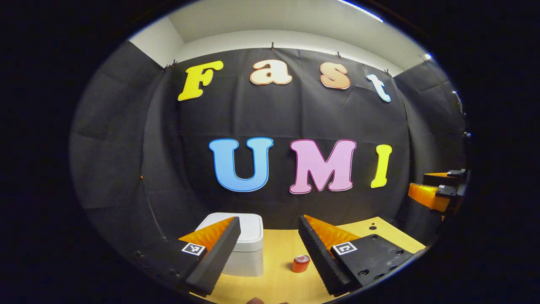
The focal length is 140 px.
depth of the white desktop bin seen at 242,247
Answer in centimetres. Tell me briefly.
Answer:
Roughly 28.7 centimeters.
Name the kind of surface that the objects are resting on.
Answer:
A light wooden tabletop.
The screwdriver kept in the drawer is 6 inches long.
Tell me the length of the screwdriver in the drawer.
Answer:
The screwdriver in the drawer is 6 inches long.
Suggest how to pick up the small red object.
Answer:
Grip it gently by its sides.
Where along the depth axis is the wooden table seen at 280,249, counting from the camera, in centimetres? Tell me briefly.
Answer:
54.2 centimeters, roughly.
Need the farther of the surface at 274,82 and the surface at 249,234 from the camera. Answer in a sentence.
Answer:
The surface at 274,82 is deeper.
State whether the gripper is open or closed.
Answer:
Open.
